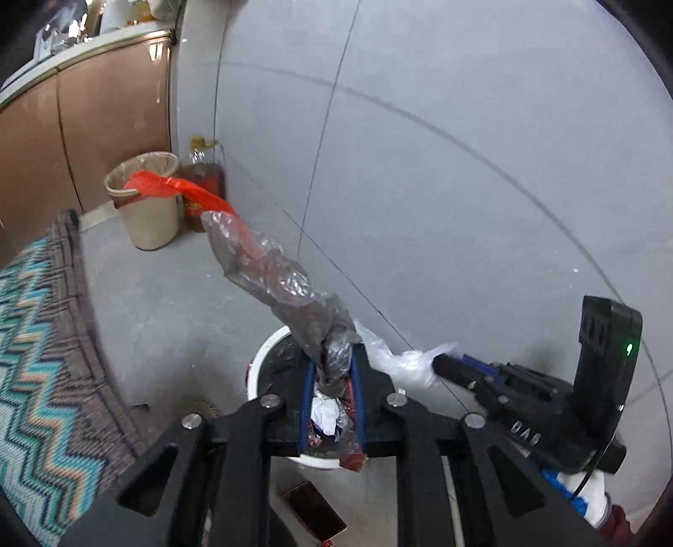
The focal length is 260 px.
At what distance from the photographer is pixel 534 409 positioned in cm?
10.1

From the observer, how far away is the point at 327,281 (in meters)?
0.533

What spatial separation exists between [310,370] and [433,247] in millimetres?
261

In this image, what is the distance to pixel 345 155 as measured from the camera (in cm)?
35.4

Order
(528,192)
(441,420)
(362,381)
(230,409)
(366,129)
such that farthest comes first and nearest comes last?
1. (230,409)
2. (366,129)
3. (528,192)
4. (362,381)
5. (441,420)

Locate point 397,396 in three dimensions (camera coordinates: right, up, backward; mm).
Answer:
(22, -38, -79)

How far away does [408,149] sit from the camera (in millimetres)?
273

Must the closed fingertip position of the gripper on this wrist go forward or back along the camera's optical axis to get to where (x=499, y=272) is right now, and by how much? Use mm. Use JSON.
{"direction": "forward", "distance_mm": 115}

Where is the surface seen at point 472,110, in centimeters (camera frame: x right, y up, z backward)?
(14.1, 17.5, -19.1)

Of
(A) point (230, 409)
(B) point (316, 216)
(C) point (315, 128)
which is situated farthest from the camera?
(A) point (230, 409)

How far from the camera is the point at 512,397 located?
0.116 m

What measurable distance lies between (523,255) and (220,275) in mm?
795

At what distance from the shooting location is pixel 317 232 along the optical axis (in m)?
0.495

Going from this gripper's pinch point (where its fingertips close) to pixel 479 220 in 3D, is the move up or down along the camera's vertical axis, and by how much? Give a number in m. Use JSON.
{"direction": "up", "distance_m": 0.102}

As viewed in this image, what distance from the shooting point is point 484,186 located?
222 mm

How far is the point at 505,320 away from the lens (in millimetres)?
257

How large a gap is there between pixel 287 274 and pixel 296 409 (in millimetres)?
48

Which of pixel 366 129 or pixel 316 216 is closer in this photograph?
pixel 366 129

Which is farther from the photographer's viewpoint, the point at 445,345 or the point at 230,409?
the point at 230,409

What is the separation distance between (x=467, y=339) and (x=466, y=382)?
7.49 inches

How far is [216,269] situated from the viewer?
0.789m

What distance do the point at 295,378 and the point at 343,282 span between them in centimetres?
40.2

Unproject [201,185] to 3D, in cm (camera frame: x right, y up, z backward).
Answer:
(-43.4, 32.0, -73.1)

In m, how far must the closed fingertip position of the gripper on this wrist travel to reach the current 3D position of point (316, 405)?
0.385

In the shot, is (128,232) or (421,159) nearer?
(421,159)

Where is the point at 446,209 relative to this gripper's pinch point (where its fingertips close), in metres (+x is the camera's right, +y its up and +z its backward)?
(0.131, 0.120, -0.140)

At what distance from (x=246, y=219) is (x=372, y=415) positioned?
788mm
